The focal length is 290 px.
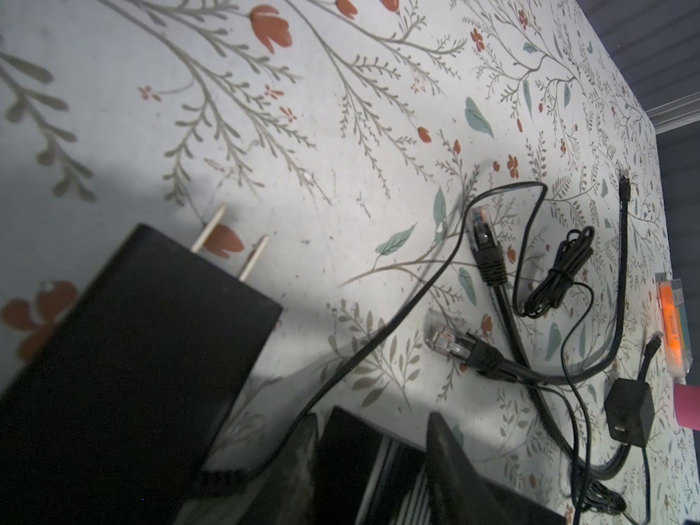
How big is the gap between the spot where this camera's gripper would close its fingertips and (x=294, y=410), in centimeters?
2.6

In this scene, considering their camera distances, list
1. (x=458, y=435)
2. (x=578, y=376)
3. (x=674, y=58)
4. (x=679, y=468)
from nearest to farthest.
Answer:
(x=458, y=435)
(x=578, y=376)
(x=679, y=468)
(x=674, y=58)

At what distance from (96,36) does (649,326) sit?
594 millimetres

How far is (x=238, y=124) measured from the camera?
0.10 meters

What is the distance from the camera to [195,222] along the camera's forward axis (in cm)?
8.9

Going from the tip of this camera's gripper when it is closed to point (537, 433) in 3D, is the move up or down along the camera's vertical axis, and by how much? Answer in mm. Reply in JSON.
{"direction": "down", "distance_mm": 55}

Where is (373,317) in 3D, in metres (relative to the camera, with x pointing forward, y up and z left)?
(0.121, -0.021, -0.010)

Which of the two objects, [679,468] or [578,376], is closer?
[578,376]

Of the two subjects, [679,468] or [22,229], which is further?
[679,468]

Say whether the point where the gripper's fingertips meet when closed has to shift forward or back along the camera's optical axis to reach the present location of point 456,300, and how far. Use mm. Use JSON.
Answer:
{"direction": "forward", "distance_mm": 58}

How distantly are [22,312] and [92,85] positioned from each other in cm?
5.3

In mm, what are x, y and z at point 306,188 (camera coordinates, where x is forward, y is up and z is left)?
(110, 25, 16)

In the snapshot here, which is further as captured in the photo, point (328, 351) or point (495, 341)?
point (495, 341)

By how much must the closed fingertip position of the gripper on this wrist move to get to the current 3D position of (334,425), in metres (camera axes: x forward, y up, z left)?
(0.006, 0.000, 0.012)

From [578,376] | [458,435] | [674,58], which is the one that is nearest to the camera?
[458,435]

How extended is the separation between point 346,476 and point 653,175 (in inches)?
28.63

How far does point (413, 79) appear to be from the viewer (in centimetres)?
14.9

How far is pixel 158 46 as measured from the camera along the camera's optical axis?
0.09 meters

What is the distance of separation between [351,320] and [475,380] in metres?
0.09

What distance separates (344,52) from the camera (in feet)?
0.41

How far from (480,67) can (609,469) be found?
1.084 feet

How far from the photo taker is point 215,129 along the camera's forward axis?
0.10 meters

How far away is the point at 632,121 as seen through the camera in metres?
0.44

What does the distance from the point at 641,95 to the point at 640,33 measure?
0.581ft

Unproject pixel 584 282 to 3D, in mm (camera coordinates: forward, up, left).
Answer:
(258, -17, -219)

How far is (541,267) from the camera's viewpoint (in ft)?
0.69

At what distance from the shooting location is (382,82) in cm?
13.7
